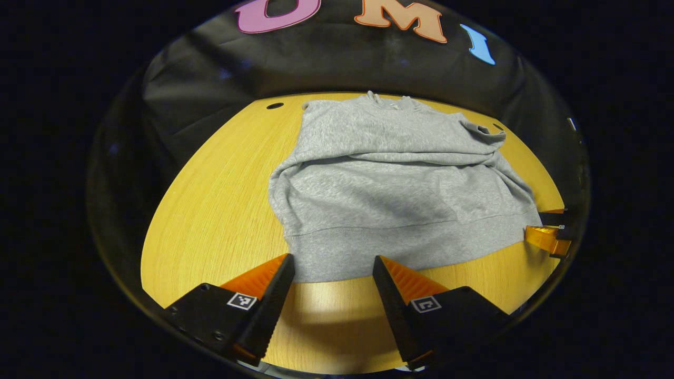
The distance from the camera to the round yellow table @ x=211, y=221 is 17 cm.
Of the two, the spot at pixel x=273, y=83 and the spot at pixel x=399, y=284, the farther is the spot at pixel x=273, y=83.
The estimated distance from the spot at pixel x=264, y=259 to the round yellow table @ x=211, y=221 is 10 cm.
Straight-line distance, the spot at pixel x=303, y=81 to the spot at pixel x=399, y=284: 62 cm.
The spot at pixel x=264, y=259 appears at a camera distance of 14 cm.
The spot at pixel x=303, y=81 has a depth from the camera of 44 cm.
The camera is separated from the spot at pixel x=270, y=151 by 26 cm.
